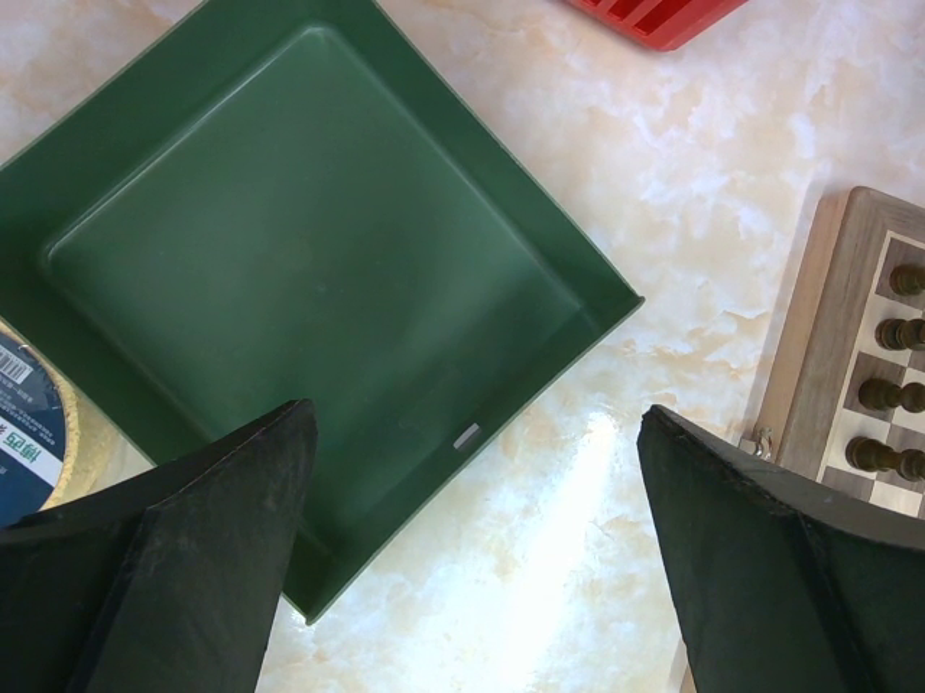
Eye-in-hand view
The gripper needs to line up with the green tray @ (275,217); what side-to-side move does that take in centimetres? 9.5 left
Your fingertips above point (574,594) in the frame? yes
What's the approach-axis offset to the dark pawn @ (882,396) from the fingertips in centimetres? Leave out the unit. 8.2
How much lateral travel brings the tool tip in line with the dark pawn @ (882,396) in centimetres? 20.5 right
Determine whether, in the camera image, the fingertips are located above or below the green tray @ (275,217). below
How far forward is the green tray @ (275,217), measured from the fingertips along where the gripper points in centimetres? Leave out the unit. 13.8
